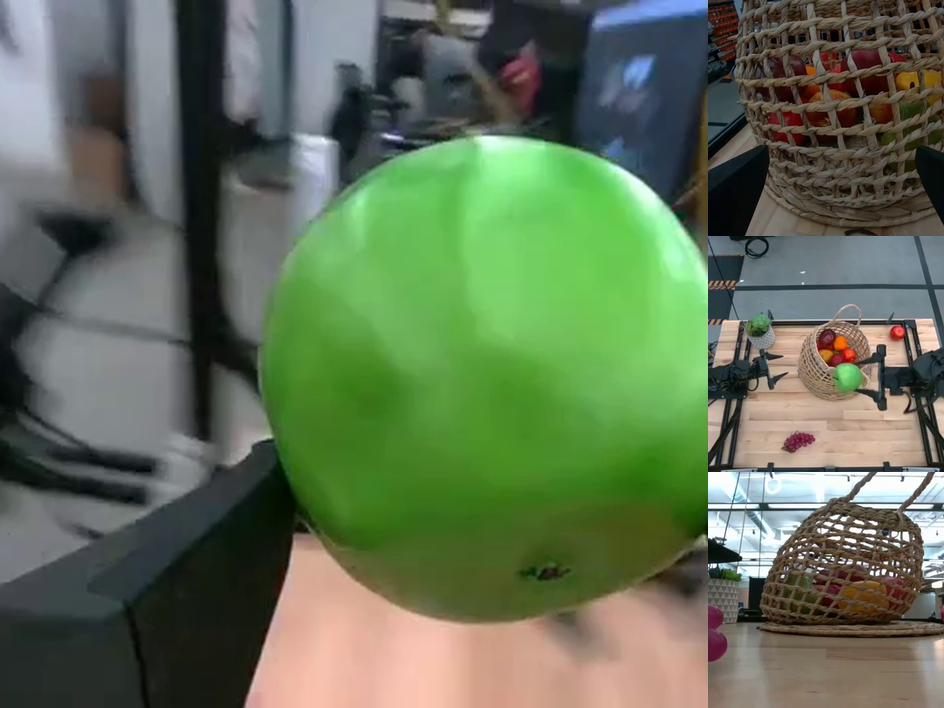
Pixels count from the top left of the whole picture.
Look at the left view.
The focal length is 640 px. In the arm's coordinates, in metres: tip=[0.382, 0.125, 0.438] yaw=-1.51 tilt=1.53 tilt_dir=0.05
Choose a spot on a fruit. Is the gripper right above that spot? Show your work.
Fruit: at (313, 473)
Spot straight below the gripper: (507, 468)
Error right in the picture ≈ -0.029 m
Error up in the picture ≈ -0.019 m
Picture right, in the arm's axes = (cos(yaw), sin(yaw)) = (cos(-1.51), sin(-1.51)) = (0.061, -0.998)
Picture up, in the arm's axes = (-sin(yaw), cos(yaw)) = (0.998, 0.061)
Move = error right * picture right + error up * picture up = -0.029 * (0.061, -0.998) + (-0.019) * (0.998, 0.061) = (-0.021, 0.028) m
Target = tip + move = (0.382, 0.125) + (-0.021, 0.028) = (0.361, 0.153) m
Length of the move = sqrt((-0.021)^2 + 0.028^2) = 0.035 m
Lined up (within 0.02 m)? 0.035 >= 0.02, so no
